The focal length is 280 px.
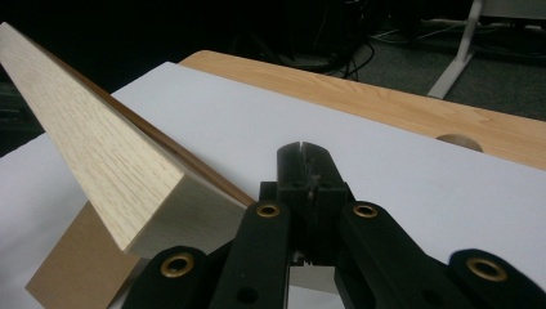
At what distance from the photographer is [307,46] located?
154.8cm

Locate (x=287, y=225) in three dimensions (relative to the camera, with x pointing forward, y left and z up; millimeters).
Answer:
(66, -4, -17)

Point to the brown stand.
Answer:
(71, 271)

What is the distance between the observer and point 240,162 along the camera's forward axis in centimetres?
33.2

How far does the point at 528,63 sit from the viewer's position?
4.461ft

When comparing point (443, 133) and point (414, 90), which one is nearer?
point (443, 133)

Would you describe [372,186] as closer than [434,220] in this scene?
No

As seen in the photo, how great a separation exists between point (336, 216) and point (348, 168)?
22.9cm

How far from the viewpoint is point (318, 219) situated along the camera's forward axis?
78 mm

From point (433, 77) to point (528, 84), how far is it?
0.382 metres

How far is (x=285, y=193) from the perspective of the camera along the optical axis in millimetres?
78

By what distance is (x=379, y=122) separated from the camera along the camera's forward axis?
1.112 feet

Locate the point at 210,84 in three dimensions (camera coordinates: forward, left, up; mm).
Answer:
(481, 106, 120)

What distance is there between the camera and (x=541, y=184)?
0.246 m

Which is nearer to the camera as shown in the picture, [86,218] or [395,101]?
[86,218]

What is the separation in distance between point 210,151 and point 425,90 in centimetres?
132.7

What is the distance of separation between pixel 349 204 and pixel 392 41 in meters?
1.952

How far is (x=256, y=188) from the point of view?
29.8 cm
